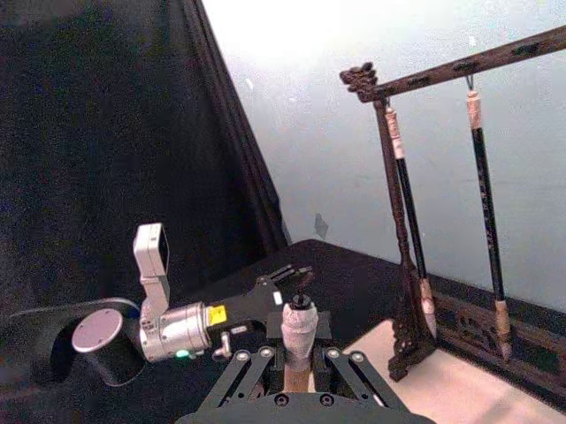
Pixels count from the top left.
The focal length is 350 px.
Question: Is the distance from the camera to the spot at (49, 28) smaller than the distance from the camera to the spot at (200, 345)? (yes/no)
Answer: no

Question: Which is further into the scene, the spot at (200, 94) or the spot at (482, 56)?
Answer: the spot at (200, 94)

Question: What's the z-distance of the spot at (125, 64) from the camera? (in centimeters) Round it. Spell it out.
Answer: eighty-nine centimetres

Question: How far is the spot at (147, 353) from where the picture was taken? (in centimeters) Round it. Spell it out.
Answer: forty-one centimetres

